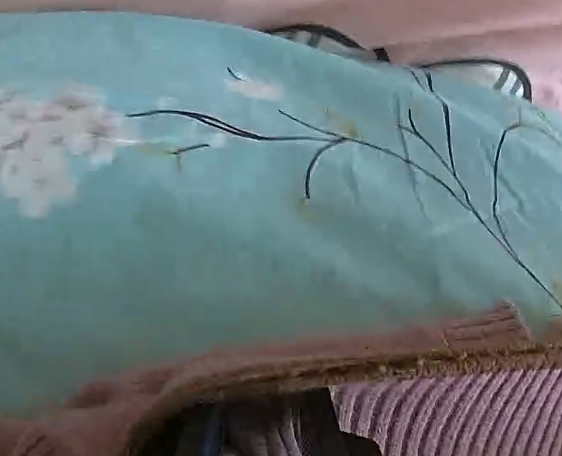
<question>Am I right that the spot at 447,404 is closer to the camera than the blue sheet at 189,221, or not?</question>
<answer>yes</answer>
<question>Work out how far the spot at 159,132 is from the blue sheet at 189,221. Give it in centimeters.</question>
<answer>4.4 centimeters</answer>
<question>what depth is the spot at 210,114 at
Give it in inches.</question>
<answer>8.3 inches</answer>
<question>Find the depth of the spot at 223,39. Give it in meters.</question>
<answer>0.242 meters</answer>
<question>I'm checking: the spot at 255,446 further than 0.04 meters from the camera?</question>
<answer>yes</answer>
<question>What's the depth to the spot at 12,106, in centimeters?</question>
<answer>19.2 centimeters</answer>
